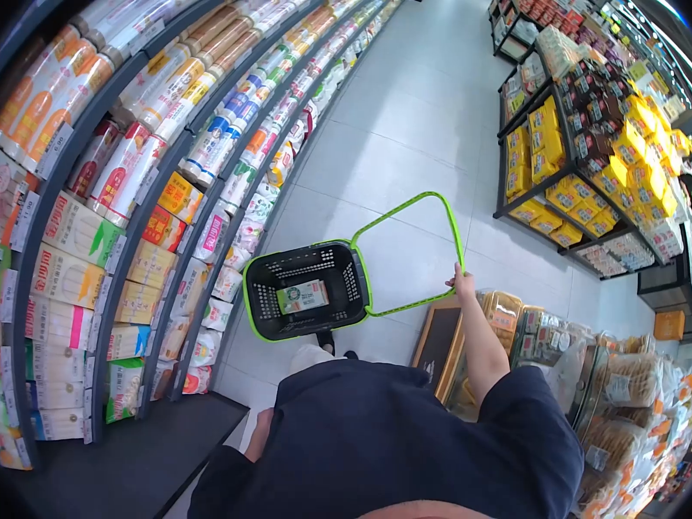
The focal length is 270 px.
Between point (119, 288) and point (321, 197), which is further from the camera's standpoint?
point (321, 197)

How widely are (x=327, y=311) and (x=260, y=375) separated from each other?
0.67 meters

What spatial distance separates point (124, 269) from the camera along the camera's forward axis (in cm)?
49.5

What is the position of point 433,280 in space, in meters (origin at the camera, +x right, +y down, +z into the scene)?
(0.552, 0.134, 1.618)

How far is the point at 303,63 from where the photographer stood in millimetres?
1086

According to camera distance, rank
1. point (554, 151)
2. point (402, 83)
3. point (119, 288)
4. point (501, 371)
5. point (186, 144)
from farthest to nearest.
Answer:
point (402, 83)
point (554, 151)
point (186, 144)
point (119, 288)
point (501, 371)

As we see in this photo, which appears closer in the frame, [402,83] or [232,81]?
[232,81]

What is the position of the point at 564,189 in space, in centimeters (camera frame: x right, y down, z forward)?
(130.6, -41.7, 114.5)

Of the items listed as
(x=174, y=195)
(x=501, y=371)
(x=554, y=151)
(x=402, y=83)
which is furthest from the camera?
(x=402, y=83)

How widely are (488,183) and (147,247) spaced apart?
7.323ft

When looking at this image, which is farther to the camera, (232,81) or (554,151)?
(554,151)

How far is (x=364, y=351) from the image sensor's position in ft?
4.89

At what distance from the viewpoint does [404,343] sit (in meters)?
1.55

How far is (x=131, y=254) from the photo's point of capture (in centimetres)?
51.1

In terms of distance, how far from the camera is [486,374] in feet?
1.28

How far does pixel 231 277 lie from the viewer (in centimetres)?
132.7

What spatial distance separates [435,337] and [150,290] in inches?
50.39

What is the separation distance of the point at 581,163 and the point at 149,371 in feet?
6.92

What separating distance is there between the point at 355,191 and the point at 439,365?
1.16 metres

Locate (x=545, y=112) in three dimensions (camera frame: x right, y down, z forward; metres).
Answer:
(1.405, -1.036, 1.248)

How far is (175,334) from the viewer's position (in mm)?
935

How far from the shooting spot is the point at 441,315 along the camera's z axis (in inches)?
51.39

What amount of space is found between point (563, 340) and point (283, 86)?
1.46 m
